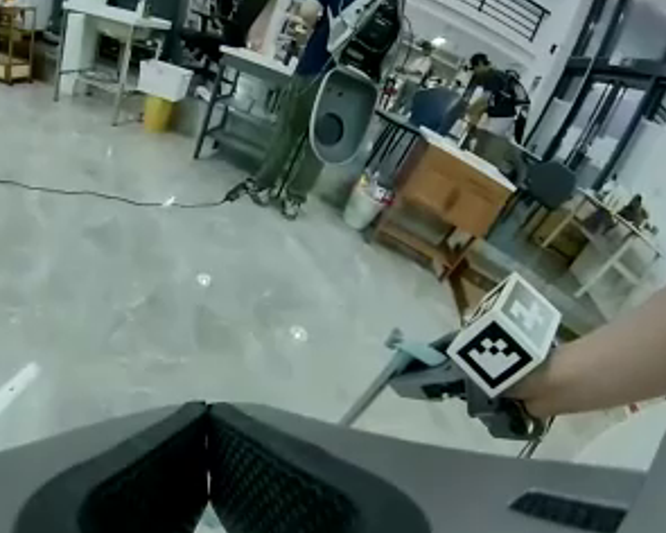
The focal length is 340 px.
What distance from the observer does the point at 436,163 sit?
2.04 m

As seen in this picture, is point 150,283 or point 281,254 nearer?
point 150,283

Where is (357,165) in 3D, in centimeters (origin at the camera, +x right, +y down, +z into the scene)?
(19.7, -71.1, 248.0)

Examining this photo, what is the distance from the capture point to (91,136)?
66.07 inches

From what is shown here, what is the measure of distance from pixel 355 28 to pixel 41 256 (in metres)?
1.61

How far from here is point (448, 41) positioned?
19.857ft

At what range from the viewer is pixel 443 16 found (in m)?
5.83

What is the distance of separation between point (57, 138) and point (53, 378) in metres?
1.59

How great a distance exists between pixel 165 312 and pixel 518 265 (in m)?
2.77

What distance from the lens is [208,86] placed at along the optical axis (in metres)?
2.48

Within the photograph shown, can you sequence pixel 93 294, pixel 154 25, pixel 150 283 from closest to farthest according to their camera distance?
1. pixel 93 294
2. pixel 150 283
3. pixel 154 25

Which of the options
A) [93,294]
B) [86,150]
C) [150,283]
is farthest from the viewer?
[86,150]

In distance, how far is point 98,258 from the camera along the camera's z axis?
1072 millimetres

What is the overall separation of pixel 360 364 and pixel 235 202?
1111 mm

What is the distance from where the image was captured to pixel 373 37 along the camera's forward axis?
4.703 feet

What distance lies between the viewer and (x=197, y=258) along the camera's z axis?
1372 mm

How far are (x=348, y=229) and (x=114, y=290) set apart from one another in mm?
1597

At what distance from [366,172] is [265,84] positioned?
902mm

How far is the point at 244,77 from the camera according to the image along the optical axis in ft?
6.93

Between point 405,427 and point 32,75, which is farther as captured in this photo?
point 32,75

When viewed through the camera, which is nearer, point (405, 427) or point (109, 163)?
point (405, 427)

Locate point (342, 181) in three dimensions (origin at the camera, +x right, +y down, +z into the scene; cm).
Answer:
(8.0, -60.8, 251.0)

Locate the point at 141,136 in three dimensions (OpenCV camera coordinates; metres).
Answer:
(-1.268, -0.910, 1.980)
